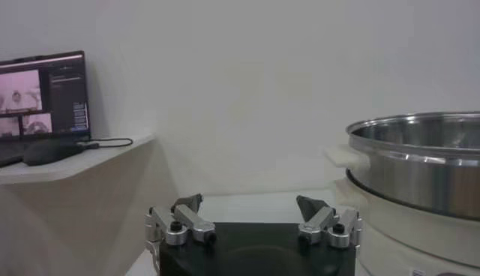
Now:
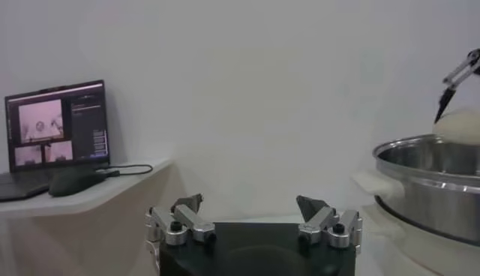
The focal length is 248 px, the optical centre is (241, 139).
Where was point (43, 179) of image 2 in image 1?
[19, 149]
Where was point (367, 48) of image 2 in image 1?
[353, 27]
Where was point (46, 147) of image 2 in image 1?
[24, 119]
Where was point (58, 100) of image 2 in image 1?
[35, 71]
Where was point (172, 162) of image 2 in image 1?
[156, 137]
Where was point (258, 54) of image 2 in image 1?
[243, 29]
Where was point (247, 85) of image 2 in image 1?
[232, 62]
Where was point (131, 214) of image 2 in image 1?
[114, 189]
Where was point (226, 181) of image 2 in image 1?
[208, 158]
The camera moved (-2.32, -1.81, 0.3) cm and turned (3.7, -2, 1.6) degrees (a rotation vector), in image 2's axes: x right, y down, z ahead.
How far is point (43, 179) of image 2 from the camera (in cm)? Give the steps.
In image 1: (19, 149)
Lens distortion: small
Without the rotation = (19, 149) rotated by (-3.7, 2, -1.6) degrees = (34, 171)
Parallax in x = 34 - 43 = -9 px, too small to triangulate
Depth ≈ 57.8 cm
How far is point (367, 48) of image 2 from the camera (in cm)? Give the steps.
In image 1: (353, 27)
Lens distortion: small
Without the rotation = (353, 27) rotated by (-3.7, 2, -1.6) degrees = (357, 41)
Parallax in x = 357 - 367 = -10 px
Pixels from centre = 357 - 241 = 116 px
Depth = (focal length · move right - pixels from centre · move ahead) / parallax = (248 · (-2.32) - 116 · 0.3) / (-10) = (-575.36 - 34.8) / (-10) = -610.16 / (-10) = 61.0 cm
